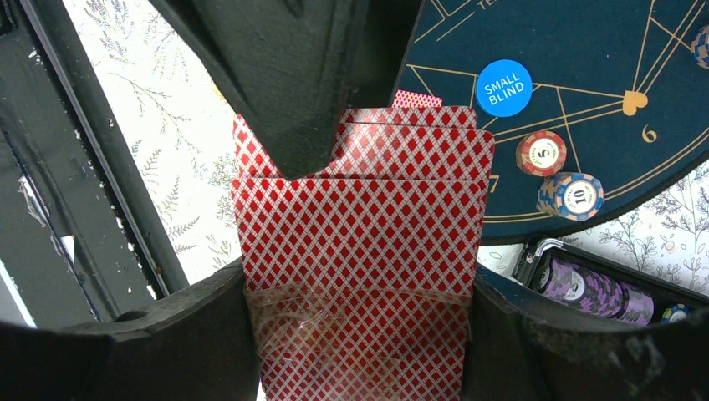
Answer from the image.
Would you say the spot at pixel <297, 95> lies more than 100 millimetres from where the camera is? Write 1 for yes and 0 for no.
0
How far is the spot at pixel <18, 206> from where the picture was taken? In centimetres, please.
33.7 centimetres
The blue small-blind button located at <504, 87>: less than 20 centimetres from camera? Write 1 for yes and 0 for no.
0
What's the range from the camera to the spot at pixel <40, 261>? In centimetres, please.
34.4 centimetres
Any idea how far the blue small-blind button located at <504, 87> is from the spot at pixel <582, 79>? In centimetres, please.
7.4 centimetres
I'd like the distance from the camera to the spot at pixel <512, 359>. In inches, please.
2.8 inches
